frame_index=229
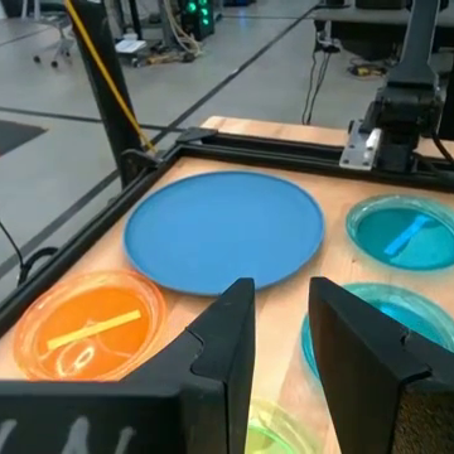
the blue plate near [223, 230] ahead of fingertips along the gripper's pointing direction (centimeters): 42.1
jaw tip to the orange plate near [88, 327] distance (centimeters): 38.4
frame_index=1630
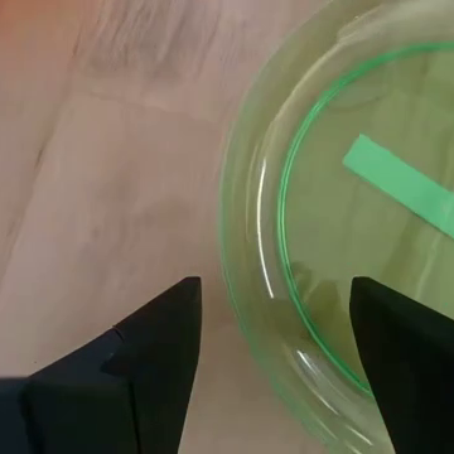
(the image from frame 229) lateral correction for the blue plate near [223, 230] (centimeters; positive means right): -3.6
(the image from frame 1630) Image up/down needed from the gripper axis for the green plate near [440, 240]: up
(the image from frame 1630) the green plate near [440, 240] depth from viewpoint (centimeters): 12.3
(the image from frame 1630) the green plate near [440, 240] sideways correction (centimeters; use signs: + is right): 5.0
